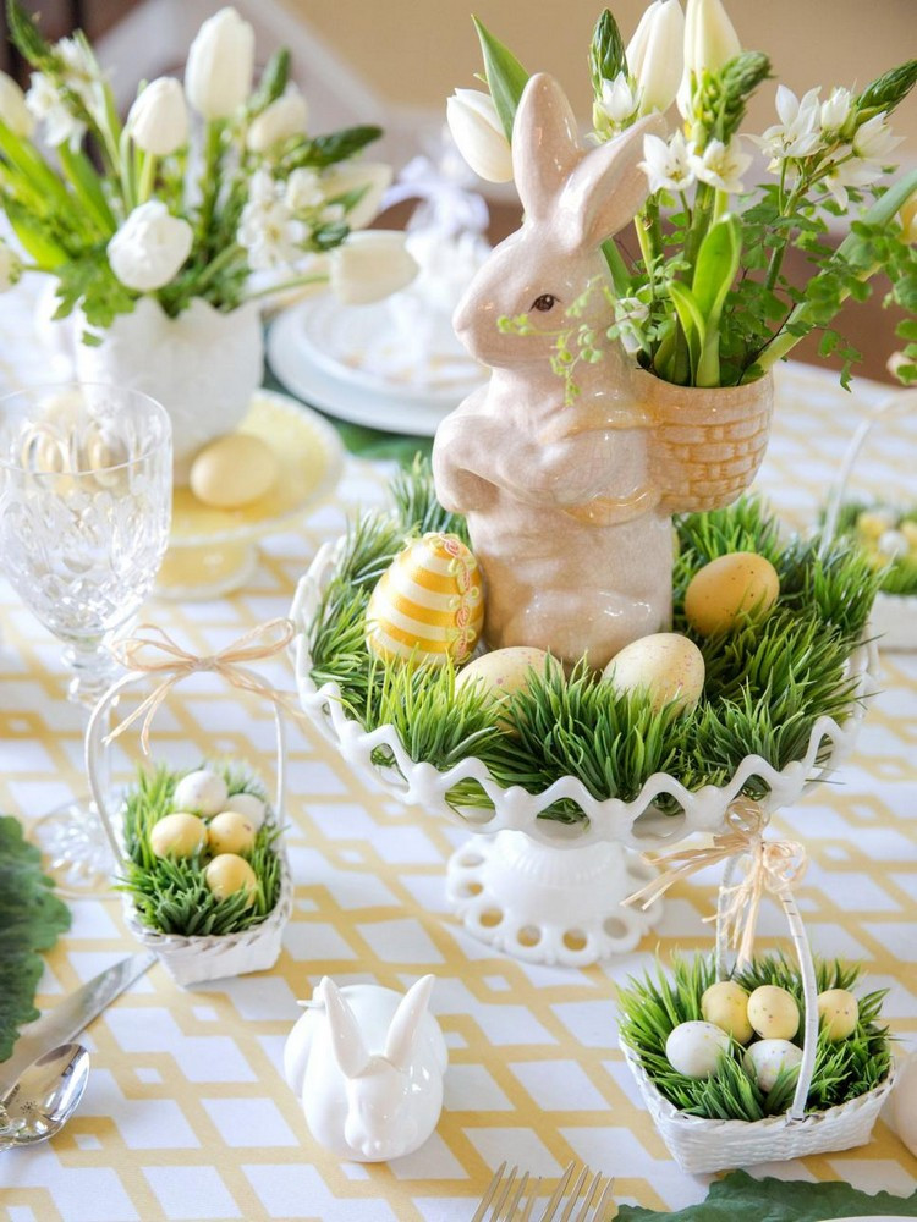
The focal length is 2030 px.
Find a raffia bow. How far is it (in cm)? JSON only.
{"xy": [192, 664], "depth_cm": 100.4}
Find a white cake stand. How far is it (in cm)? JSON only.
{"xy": [541, 853], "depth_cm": 108.5}
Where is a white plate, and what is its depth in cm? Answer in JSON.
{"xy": [346, 387], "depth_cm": 150.0}
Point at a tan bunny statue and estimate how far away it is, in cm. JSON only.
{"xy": [521, 425], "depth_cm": 96.3}
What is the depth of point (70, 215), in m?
1.264
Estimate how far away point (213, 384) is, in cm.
129.6
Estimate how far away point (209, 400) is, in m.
1.300
